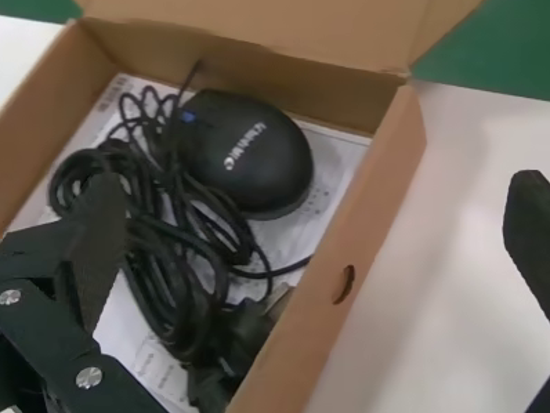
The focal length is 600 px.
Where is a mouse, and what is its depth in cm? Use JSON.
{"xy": [243, 151], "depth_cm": 28.4}
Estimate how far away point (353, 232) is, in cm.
24.5
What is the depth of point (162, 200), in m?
0.31
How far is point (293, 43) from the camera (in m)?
0.29
